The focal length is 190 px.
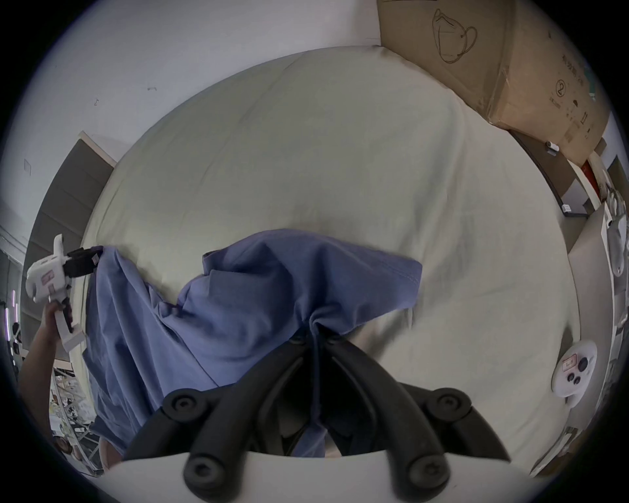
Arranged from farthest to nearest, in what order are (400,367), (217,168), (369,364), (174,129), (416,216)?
(174,129), (217,168), (416,216), (400,367), (369,364)

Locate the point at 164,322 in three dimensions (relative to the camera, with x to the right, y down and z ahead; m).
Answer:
(-0.145, 0.068, 0.134)

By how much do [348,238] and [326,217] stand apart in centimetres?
2.4

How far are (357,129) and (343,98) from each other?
3.49 inches

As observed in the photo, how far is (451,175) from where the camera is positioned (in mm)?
129

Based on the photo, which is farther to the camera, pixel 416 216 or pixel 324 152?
pixel 324 152

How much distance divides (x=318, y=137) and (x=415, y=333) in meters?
0.196

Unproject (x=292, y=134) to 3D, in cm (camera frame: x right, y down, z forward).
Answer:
(-2.4, -13.1, 18.2)

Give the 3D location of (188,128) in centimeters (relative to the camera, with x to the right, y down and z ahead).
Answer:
(-27.5, -27.0, 28.6)

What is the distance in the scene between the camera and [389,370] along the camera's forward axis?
0.095 metres

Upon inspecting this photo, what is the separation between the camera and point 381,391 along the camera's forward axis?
0.050 m

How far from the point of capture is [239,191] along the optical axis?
165mm

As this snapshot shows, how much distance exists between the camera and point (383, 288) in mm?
109

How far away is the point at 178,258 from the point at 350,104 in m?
0.272

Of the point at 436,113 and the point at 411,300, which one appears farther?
the point at 436,113

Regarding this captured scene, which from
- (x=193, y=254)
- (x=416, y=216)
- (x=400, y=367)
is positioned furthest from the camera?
(x=193, y=254)

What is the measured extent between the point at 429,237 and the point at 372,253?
0.148 feet

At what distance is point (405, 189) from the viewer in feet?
0.435

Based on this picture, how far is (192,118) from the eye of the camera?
0.314 metres

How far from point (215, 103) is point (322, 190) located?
0.415 metres

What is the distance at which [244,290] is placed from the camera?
0.126 metres

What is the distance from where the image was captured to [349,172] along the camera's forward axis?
148 millimetres

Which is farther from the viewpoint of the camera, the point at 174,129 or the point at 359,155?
the point at 174,129
